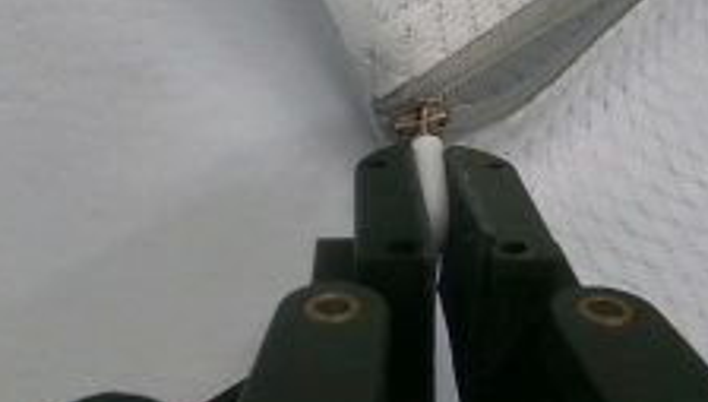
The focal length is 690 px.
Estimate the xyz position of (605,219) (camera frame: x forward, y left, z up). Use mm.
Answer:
(143, -53, -4)

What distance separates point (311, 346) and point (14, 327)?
0.200 feet

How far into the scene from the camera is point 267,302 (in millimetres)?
118

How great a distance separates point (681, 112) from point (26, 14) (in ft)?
0.44

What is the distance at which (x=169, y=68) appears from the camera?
0.410 ft

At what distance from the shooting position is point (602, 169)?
145 mm

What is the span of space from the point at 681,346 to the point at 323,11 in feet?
0.31

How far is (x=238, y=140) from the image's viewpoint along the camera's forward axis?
0.408 ft

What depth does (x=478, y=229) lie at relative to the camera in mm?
86

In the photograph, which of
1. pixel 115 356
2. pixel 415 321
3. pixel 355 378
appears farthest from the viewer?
pixel 115 356

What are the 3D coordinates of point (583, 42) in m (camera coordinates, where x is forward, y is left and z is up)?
(0.140, -0.047, 0.032)

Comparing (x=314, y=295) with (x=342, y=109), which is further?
(x=342, y=109)

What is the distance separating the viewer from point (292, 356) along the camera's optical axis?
0.221 feet

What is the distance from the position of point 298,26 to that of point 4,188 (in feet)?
0.20

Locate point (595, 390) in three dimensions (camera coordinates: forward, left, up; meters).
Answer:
(0.061, -0.022, -0.017)

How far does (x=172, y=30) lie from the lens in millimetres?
128

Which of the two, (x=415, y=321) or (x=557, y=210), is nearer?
(x=415, y=321)

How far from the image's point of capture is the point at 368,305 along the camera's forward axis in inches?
3.01

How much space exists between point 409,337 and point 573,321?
22mm

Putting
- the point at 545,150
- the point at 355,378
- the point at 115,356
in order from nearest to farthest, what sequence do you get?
the point at 355,378, the point at 115,356, the point at 545,150

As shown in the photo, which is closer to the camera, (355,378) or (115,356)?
(355,378)

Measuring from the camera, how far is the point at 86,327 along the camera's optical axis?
10.9 centimetres
